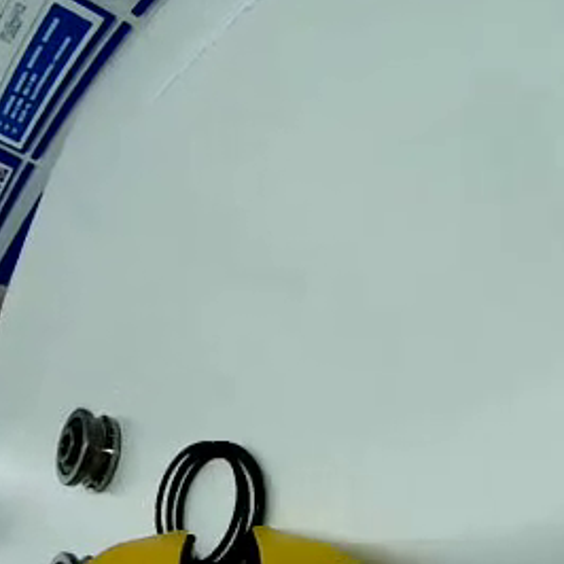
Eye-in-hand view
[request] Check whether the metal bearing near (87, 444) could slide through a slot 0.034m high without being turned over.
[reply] yes
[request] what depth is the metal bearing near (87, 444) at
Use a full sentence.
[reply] The metal bearing near (87, 444) is at a depth of 0.201m.
